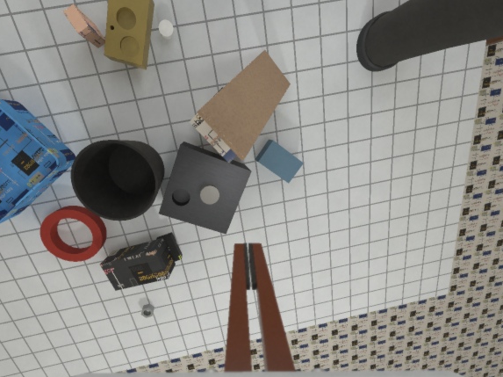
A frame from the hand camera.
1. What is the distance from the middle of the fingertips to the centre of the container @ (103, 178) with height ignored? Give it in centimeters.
16 centimetres
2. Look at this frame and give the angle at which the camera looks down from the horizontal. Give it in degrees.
72°
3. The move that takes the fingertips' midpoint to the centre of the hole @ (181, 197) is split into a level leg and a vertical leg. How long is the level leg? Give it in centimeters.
8 centimetres
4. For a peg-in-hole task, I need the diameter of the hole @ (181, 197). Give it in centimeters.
3 centimetres
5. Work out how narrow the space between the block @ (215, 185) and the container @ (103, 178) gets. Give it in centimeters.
1 centimetre
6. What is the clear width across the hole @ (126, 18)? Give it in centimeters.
3 centimetres
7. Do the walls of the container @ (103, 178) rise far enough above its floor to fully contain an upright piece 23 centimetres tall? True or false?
False
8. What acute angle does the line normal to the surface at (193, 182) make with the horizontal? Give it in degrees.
90°
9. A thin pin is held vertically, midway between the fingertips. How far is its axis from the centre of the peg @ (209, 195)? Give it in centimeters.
4 centimetres
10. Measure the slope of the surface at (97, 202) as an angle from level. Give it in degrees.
86°
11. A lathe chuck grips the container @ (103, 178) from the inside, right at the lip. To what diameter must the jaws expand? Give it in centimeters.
11 centimetres
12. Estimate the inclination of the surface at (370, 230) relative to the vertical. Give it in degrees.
90°
